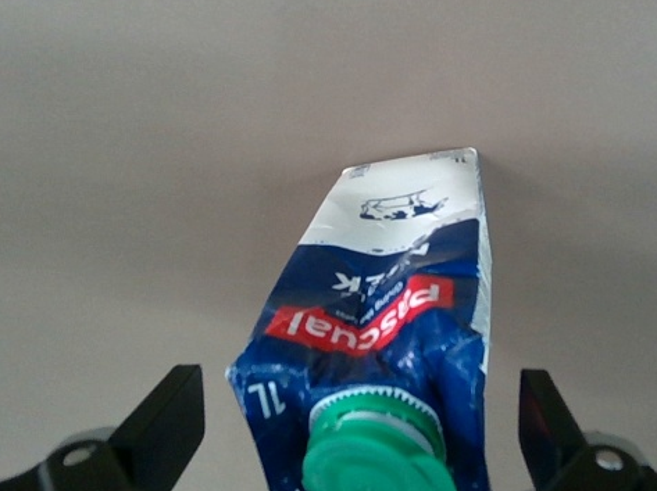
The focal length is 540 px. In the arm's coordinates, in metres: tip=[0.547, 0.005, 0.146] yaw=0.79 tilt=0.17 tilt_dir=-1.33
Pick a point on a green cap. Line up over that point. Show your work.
Green cap: at (375, 454)
Going straight down, the gripper lands at: (403, 223)
Error right in the image ≈ 0.009 m, after correcting for the viewing angle (in raw pixels, the point is left of the landing spot)
Error up in the image ≈ 0.019 m, after correcting for the viewing angle (in raw pixels, the point is below the landing spot)
Image right, in the arm's axes = (cos(yaw), sin(yaw)) = (cos(0.79), sin(0.79)) = (0.704, 0.710)
Image up, in the arm's axes = (-sin(yaw), cos(yaw)) = (-0.710, 0.704)
Move = error right · image right + error up · image up = 0.009 · (0.704, 0.710) + 0.019 · (-0.710, 0.704) = (-0.007, 0.020) m
New position = tip + move = (0.547, 0.005) + (-0.007, 0.020) = (0.540, 0.025) m
Length of the move = √((-0.007)² + 0.020²) = 0.021 m
Lined up before moving (within 0.02 m)? 0.021 ≥ 0.02, so no
